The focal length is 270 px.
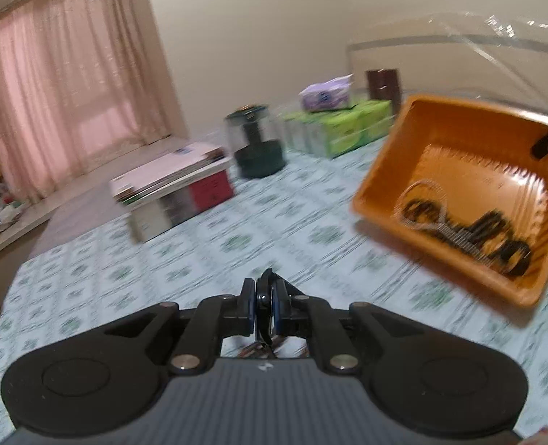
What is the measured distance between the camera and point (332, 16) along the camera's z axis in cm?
138.6

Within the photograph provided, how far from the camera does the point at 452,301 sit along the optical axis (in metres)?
0.215

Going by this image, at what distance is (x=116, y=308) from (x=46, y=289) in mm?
245

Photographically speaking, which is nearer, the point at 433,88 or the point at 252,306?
the point at 252,306

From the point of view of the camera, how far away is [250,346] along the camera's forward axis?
9.07 inches

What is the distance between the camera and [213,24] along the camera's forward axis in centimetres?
110.4

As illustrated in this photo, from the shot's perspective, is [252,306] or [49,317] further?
[49,317]

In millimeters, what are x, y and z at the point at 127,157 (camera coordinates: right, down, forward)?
(-971, -430, 1566)

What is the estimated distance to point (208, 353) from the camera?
63mm

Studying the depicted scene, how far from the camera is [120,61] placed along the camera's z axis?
4.753ft

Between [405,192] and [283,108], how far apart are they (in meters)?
1.243

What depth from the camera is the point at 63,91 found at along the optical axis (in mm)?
1328

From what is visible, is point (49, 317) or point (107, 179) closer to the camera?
point (49, 317)

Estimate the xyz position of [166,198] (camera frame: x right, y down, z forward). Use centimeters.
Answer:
(-20.2, -4.5, 48.1)

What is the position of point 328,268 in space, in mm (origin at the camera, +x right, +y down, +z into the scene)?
(64, 54, 310)

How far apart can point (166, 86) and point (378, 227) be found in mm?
1402

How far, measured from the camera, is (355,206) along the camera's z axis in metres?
0.340

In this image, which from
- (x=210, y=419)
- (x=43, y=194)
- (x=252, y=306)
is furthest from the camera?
(x=43, y=194)

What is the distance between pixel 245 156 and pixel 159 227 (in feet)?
0.804

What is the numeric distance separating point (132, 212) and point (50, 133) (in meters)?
1.745

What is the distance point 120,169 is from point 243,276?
4.192 feet

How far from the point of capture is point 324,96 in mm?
632

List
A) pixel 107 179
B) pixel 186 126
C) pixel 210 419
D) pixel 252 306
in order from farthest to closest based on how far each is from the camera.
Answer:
pixel 186 126
pixel 107 179
pixel 252 306
pixel 210 419
